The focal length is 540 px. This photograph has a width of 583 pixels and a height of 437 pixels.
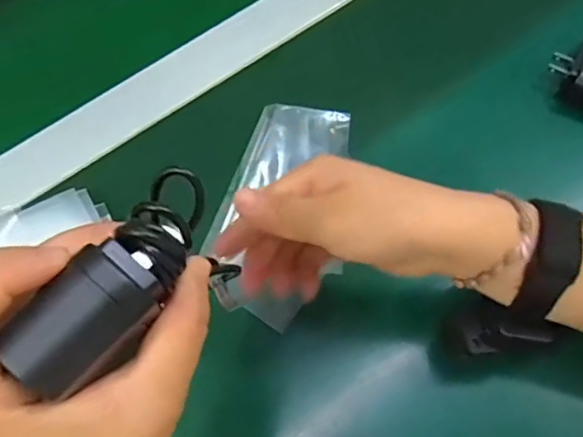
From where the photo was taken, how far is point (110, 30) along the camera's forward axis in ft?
1.939

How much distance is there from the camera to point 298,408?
0.365 meters

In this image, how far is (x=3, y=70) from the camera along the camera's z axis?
1.843 ft

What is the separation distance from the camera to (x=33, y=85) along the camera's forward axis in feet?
1.893

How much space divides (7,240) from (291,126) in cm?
21.9

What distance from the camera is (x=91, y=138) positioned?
1.557 feet

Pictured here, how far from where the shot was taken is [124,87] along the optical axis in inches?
18.58

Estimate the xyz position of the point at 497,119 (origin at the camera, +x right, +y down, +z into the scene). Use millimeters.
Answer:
(241, -113, 624)

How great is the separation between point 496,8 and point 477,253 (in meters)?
0.406

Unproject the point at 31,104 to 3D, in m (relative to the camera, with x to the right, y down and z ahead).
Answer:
(-0.264, -0.115, 0.579)

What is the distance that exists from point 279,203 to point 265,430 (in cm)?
18.1

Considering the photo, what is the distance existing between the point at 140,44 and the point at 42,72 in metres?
0.102

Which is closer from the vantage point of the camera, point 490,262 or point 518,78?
point 490,262

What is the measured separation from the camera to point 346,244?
0.260 meters

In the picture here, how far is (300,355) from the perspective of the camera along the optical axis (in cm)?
36.9

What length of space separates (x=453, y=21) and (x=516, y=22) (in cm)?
8.0

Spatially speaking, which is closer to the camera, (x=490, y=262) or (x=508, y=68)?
(x=490, y=262)

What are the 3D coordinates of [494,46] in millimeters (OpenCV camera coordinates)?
(223, -186, 591)

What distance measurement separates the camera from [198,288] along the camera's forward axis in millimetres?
192

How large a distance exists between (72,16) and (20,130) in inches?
5.06
